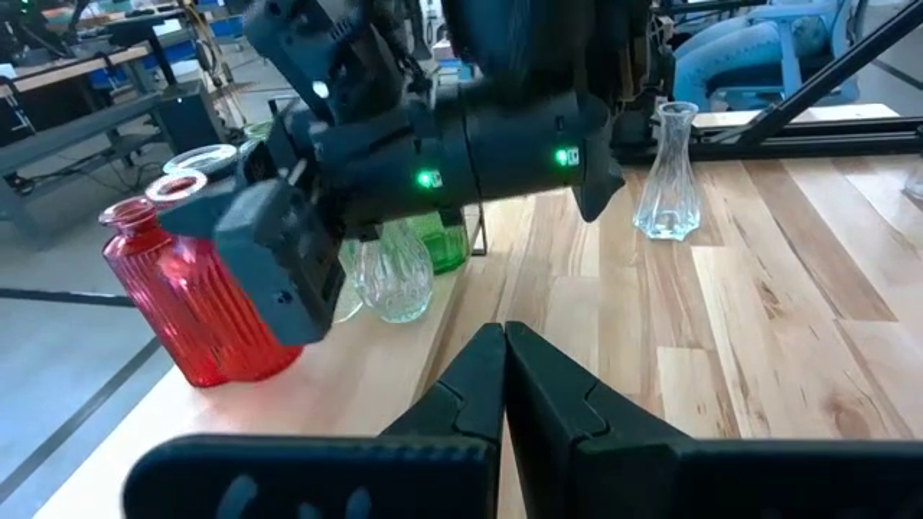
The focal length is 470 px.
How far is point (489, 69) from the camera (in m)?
0.177
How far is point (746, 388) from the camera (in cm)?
32.4
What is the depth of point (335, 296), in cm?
17.8
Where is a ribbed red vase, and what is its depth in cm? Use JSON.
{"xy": [133, 251], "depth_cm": 27.3}
